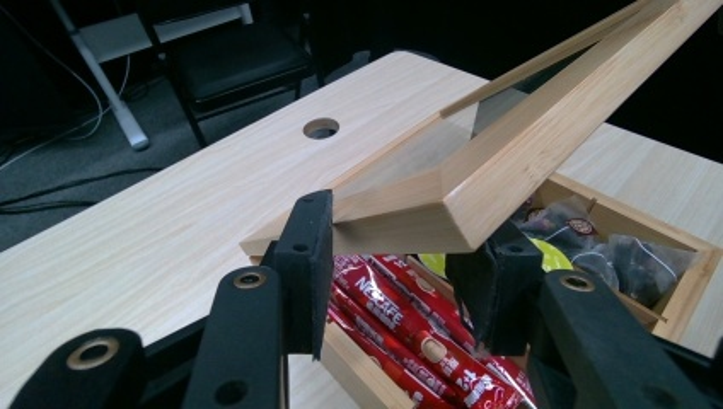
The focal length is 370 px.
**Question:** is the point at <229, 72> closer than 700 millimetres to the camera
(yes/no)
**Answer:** No.

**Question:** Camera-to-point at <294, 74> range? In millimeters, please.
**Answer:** 1143

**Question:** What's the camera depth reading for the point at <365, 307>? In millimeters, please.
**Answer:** 235

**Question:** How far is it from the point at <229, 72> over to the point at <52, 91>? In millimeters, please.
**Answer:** 826

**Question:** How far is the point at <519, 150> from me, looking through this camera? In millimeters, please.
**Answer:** 83

